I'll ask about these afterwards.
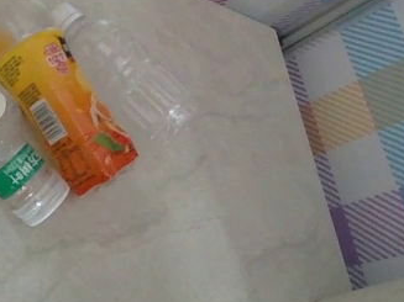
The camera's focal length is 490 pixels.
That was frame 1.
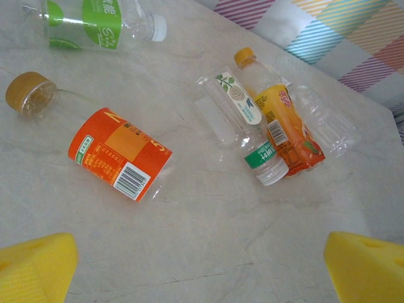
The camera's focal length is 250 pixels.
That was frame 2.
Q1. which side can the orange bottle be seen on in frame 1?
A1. left

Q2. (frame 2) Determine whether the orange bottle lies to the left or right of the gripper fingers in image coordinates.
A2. left

